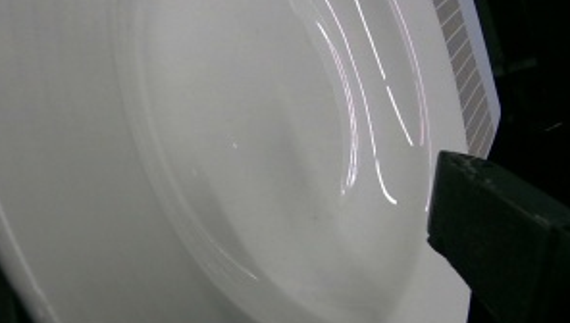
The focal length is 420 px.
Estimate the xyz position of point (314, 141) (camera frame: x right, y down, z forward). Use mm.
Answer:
(11, -8, 162)

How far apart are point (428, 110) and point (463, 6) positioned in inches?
8.21

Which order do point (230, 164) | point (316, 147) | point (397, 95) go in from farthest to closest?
point (397, 95) → point (316, 147) → point (230, 164)

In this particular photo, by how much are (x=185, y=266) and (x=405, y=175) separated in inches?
4.94

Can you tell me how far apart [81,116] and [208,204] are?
54 millimetres

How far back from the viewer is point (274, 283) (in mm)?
128

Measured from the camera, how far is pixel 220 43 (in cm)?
13.0

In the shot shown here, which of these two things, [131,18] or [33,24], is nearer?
[33,24]

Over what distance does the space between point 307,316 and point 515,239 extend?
0.066m

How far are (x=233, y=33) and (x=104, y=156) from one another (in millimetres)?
74

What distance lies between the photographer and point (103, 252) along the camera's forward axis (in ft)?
0.229

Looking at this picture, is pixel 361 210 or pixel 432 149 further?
pixel 432 149

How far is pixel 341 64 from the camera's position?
18.1 cm

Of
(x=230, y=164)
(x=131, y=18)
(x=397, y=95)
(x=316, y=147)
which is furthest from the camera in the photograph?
(x=397, y=95)

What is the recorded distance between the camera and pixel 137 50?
10.4 centimetres

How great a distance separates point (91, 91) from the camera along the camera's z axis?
74 mm

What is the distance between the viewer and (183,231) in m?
0.096

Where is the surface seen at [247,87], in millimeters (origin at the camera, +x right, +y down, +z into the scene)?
(-13, -24, 137)

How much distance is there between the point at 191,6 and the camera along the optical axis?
12.2 centimetres

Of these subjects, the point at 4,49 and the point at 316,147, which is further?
the point at 316,147

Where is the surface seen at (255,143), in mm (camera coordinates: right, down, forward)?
(-10, -6, 138)

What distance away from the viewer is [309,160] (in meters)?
0.157
